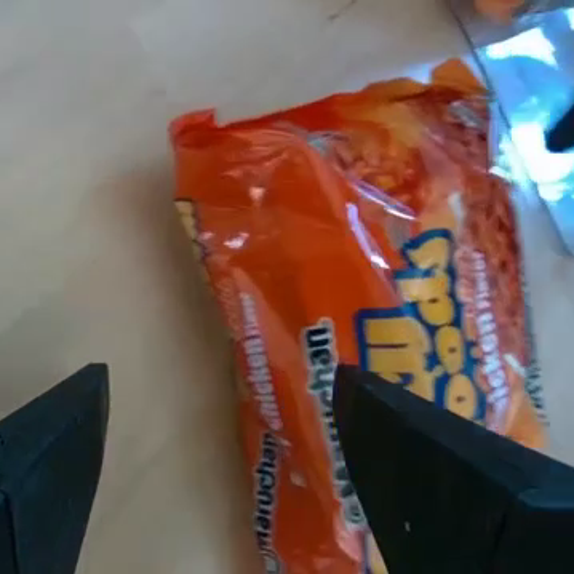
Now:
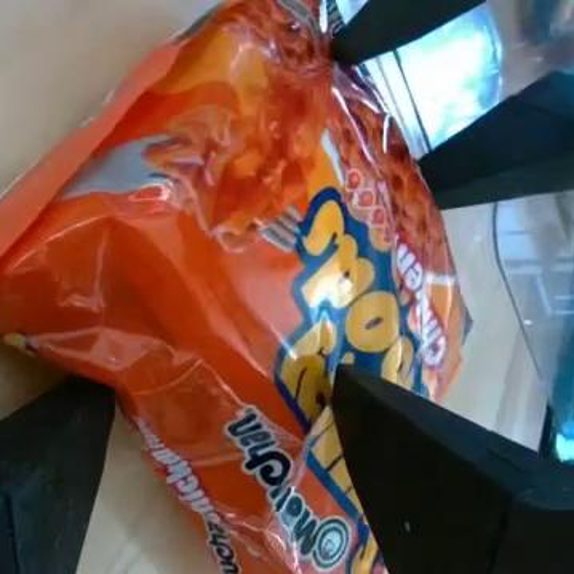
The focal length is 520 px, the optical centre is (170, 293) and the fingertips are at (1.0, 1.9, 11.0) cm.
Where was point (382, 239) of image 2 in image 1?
[463, 292]
